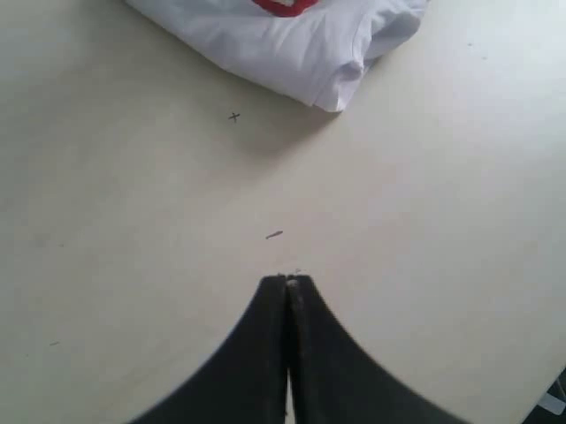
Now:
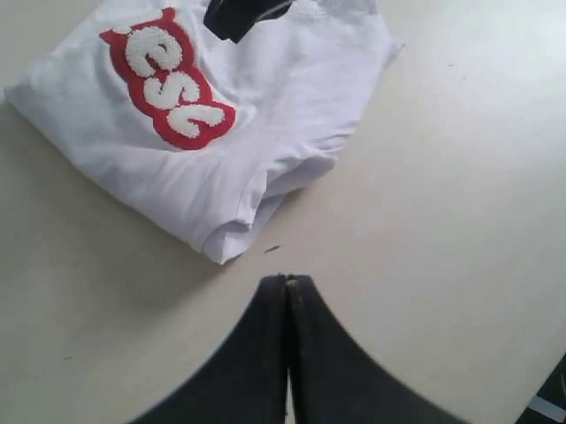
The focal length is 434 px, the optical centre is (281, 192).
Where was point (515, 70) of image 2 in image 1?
[537, 53]
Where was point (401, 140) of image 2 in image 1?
[415, 124]
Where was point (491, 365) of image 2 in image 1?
[500, 364]
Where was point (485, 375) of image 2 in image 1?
[494, 374]
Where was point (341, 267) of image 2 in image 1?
[348, 257]
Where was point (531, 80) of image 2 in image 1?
[553, 65]
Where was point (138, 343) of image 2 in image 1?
[131, 331]
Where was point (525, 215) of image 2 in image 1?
[542, 208]
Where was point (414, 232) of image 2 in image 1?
[425, 223]
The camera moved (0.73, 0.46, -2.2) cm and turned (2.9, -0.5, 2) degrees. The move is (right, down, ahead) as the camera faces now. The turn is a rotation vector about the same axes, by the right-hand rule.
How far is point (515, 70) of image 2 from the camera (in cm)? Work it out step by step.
In image 1: (537, 53)
Lens distortion: small
Corrected for the turn = (537, 53) rotated by (-2.9, 0.5, -2) degrees = (534, 67)
Disparity in x = 534 - 515 = 19 px
Pixels from centre = 534 - 281 = 253 px
Depth = (focal length · move right - pixels from centre · move ahead) / disparity = (434 · 0.73 - 253 · (-2.2)) / 19 = (316.82 - (-556.6)) / 19 = 873.42 / 19 = 46.0 cm
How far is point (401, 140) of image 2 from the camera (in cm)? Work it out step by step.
In image 1: (415, 124)
Lens distortion: small
Corrected for the turn = (415, 124) rotated by (-2.9, 0.5, -2) degrees = (416, 142)
Disparity in x = 416 - 401 = 15 px
Pixels from centre = 416 - 281 = 135 px
Depth = (focal length · move right - pixels from centre · move ahead) / disparity = (434 · 0.73 - 135 · (-2.2)) / 15 = (316.82 - (-297)) / 15 = 613.82 / 15 = 40.9 cm
